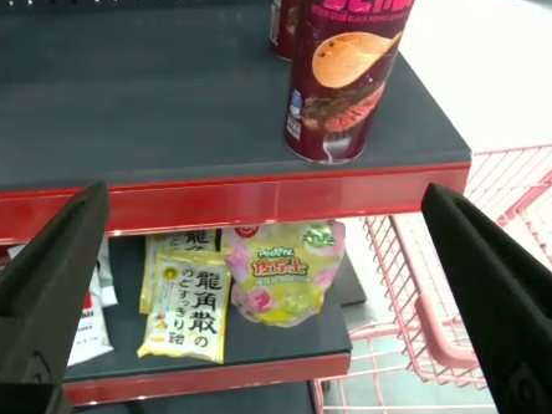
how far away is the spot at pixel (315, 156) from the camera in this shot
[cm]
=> 30.7 centimetres
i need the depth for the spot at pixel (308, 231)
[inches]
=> 22.3 inches
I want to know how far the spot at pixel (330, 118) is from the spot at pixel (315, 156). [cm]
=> 3.3 centimetres
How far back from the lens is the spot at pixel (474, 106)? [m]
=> 2.139 metres
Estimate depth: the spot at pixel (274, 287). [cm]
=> 60.8 centimetres
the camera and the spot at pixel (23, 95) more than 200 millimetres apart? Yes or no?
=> Yes
